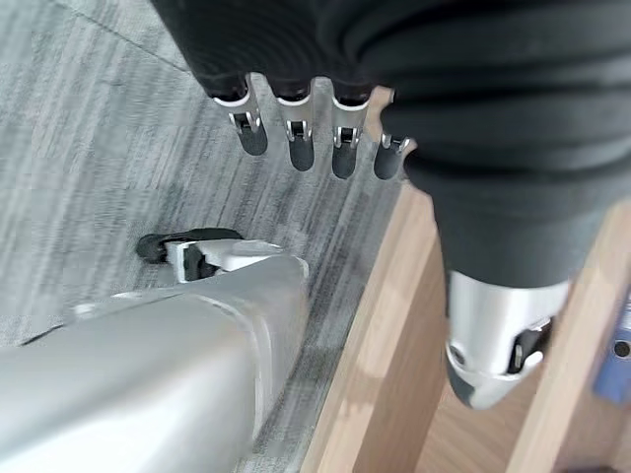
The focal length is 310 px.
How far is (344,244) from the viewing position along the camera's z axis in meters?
0.73

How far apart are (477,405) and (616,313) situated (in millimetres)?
532

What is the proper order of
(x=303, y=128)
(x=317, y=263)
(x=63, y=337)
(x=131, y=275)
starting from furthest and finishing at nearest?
(x=317, y=263), (x=131, y=275), (x=303, y=128), (x=63, y=337)

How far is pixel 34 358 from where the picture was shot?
0.11m

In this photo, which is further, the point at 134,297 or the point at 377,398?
the point at 377,398

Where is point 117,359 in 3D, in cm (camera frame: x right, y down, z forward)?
(-7.7, 4.1, 11.7)

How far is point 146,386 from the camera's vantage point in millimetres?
115

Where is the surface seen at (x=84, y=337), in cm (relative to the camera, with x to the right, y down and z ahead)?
(-9.4, 3.4, 12.2)

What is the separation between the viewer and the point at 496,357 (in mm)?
69

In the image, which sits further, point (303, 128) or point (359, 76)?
point (303, 128)

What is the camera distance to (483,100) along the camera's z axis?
0.151ft

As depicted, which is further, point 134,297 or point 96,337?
point 134,297

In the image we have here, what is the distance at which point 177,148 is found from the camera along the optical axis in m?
0.56

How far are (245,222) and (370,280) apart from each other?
336 millimetres

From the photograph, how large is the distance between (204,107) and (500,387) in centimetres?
62.8

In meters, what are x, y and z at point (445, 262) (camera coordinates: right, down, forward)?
(0.027, 0.002, 0.069)

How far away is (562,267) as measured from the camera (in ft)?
0.18

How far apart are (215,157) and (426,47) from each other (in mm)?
598

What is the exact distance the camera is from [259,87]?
1.967ft

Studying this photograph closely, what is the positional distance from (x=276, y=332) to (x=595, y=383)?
0.53 m

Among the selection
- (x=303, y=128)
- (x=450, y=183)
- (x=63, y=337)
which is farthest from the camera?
(x=303, y=128)

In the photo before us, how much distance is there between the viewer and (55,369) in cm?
10.6

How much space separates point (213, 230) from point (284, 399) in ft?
1.41
